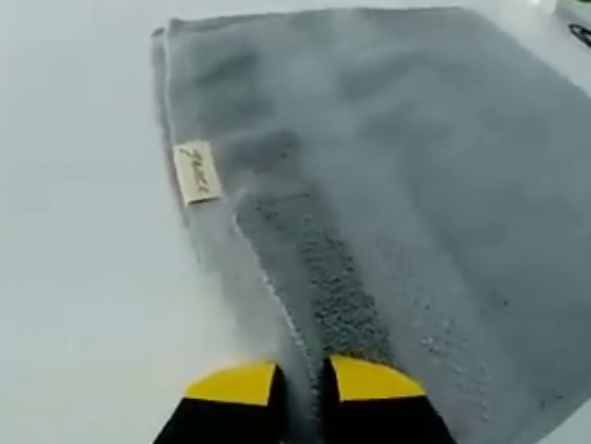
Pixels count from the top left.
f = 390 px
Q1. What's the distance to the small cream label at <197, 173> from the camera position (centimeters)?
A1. 18.1 centimetres

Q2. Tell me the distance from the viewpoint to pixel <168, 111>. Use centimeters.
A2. 21.0 centimetres

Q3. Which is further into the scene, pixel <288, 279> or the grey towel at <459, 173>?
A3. The grey towel at <459, 173>

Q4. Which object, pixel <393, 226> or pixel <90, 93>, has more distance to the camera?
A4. Pixel <90, 93>

